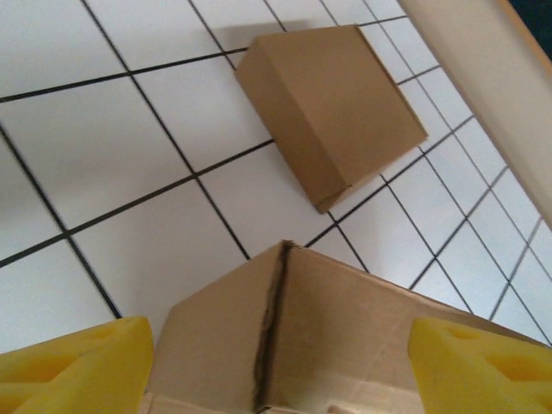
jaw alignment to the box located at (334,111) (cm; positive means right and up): [5, 1]
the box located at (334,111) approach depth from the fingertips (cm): 24
